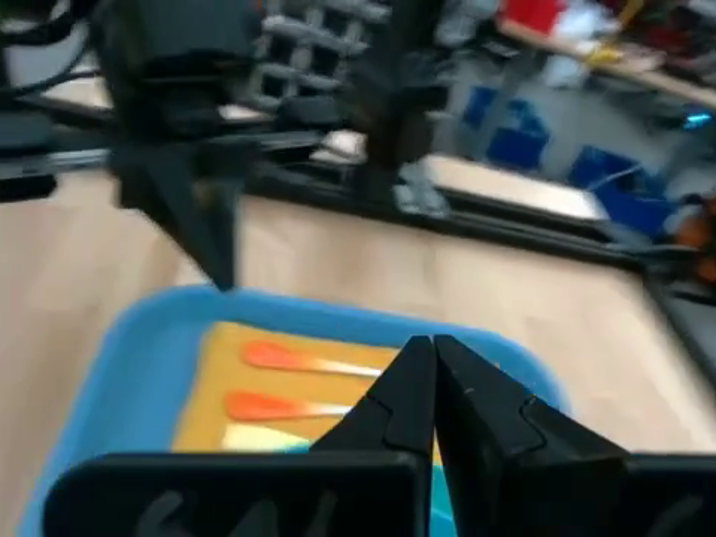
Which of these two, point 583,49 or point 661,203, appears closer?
point 583,49

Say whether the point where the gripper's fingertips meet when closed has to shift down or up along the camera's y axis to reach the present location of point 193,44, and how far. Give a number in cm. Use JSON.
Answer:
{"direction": "up", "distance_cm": 11.6}

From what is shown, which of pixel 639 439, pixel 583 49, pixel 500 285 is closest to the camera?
pixel 639 439

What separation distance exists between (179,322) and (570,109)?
12.041 feet

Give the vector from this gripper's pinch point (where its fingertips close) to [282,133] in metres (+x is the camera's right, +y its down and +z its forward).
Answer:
(-0.061, -0.099, 0.180)

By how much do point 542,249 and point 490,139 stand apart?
81.36 inches

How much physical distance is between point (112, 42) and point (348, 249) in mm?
287

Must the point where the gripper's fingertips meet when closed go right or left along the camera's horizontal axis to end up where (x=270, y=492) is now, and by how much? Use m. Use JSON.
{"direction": "left", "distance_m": 0.022}

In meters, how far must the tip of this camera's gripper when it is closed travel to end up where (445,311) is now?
0.360

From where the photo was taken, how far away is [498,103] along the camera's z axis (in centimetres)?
234.0

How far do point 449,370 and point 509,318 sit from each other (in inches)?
16.60

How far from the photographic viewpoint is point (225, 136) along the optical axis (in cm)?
26.1

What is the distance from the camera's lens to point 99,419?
0.287 m

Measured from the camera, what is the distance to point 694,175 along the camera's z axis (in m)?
3.069

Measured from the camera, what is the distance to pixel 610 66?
6.413ft

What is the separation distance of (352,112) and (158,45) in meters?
0.281

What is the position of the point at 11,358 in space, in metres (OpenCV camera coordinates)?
(-0.221, 0.058, 0.315)

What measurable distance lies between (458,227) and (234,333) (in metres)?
0.291

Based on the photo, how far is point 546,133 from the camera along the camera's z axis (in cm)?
265.5

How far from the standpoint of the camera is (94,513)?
0.036m

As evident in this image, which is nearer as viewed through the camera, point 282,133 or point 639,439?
point 282,133

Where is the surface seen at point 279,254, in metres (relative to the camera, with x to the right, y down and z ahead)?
(-0.072, -0.013, 0.451)

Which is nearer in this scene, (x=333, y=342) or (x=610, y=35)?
(x=333, y=342)

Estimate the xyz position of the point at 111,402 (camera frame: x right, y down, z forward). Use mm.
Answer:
(-151, 82, 300)

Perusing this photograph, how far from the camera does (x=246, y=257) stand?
1.431ft

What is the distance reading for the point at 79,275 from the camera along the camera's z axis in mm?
374

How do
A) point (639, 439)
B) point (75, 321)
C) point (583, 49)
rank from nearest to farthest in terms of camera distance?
point (75, 321) < point (639, 439) < point (583, 49)
